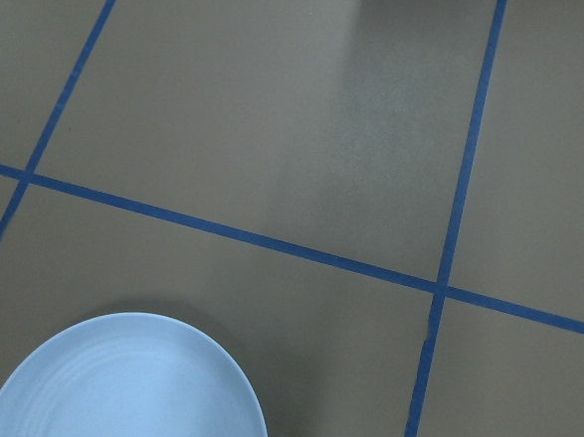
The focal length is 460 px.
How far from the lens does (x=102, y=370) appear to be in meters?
0.392

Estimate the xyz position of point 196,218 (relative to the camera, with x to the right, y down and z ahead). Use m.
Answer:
(-0.089, 0.000, 0.431)

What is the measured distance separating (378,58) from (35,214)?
36.7cm

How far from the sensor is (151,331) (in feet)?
1.273

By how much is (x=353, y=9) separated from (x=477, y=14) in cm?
12.9

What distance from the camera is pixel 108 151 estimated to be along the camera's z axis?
452 millimetres

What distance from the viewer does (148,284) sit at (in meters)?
0.417

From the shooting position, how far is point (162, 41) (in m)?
0.483

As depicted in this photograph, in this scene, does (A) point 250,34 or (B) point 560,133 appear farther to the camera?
(A) point 250,34

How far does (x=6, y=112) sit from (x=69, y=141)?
0.249ft

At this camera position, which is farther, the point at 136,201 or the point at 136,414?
the point at 136,201

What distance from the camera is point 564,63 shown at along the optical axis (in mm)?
455

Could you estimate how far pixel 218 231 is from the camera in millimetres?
426

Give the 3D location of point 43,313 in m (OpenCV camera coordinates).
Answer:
(-0.221, 0.085, 0.415)

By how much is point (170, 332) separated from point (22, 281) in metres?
0.153

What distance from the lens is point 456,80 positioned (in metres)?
0.456

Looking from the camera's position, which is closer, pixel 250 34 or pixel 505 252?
pixel 505 252

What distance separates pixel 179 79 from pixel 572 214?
1.310ft

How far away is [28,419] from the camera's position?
37.7cm

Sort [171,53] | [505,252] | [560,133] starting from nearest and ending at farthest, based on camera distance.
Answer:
[505,252] < [560,133] < [171,53]

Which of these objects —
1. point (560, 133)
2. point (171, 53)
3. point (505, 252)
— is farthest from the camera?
point (171, 53)

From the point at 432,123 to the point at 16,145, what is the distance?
0.408 m

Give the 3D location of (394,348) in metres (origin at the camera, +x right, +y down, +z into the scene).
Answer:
(0.088, 0.111, 0.392)
